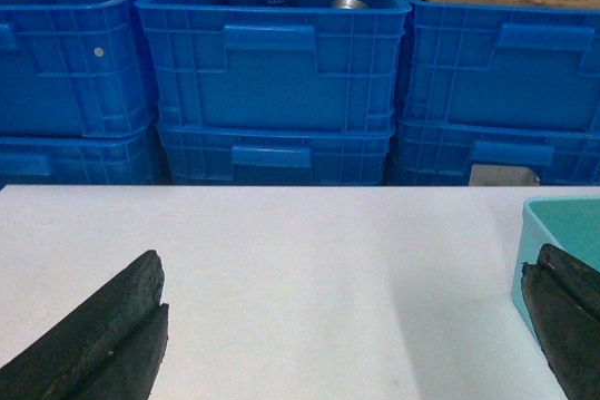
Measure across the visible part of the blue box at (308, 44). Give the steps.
Real span ≈ 29.1 cm
Opposite edges: (150, 42), (398, 46)
Span in the image = √((398 - 150)² + (46 - 42)²) = 248 px
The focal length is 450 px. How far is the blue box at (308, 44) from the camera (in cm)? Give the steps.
Distance from the camera = focal length · real span / span in the image = 450 · 29.1 / 248 = 52.8 cm
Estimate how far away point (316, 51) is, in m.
0.523
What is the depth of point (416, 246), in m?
0.478
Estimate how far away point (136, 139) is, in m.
0.565
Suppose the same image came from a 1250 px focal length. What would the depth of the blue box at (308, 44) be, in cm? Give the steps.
Distance from the camera = focal length · real span / span in the image = 1250 · 29.1 / 248 = 146.7 cm
